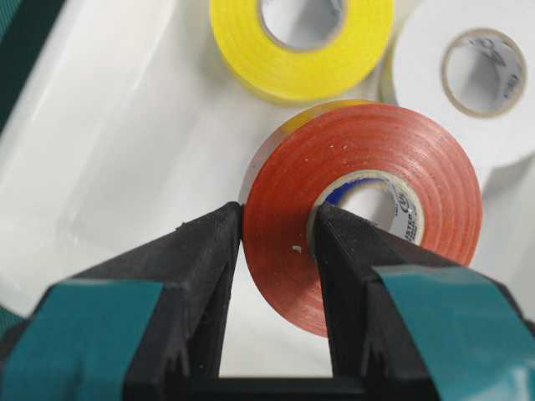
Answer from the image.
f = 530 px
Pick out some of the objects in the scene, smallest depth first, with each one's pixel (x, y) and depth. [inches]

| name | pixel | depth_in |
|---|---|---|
| yellow tape roll | [273, 70] | 8.4 |
| white tape roll | [468, 67] | 9.2 |
| white plastic tray | [130, 124] | 9.2 |

